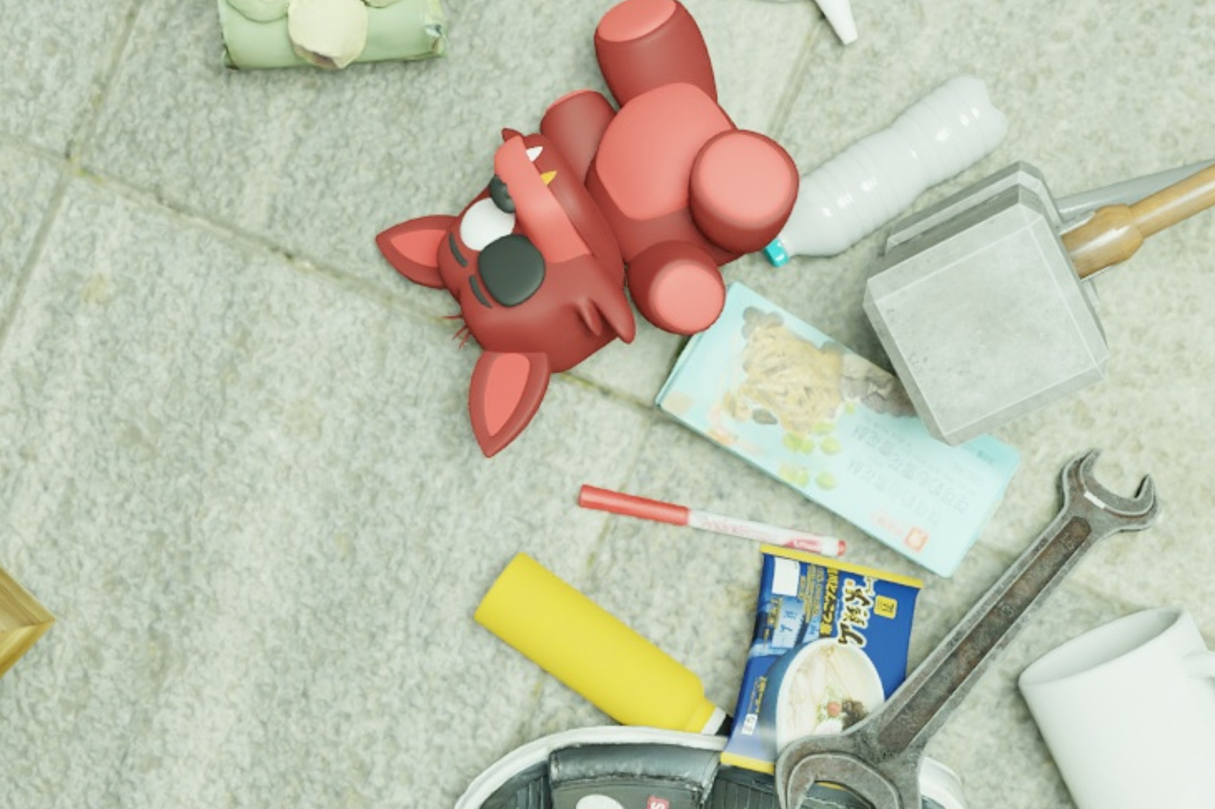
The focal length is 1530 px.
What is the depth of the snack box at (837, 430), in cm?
78.0
